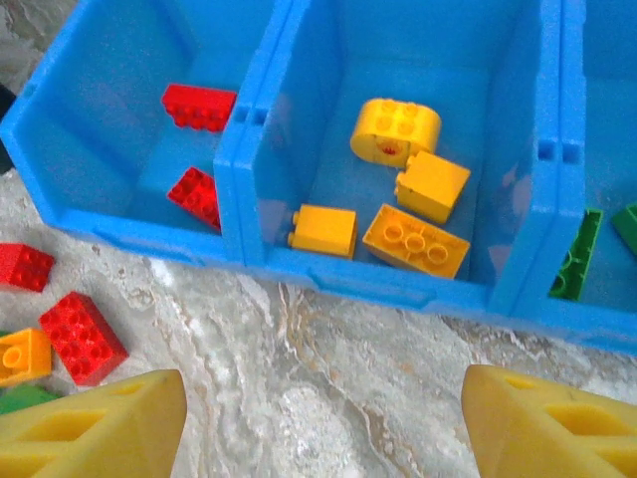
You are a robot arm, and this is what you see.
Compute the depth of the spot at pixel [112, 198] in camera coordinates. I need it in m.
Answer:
Approximately 0.310 m.
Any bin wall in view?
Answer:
Yes
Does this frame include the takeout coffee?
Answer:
No
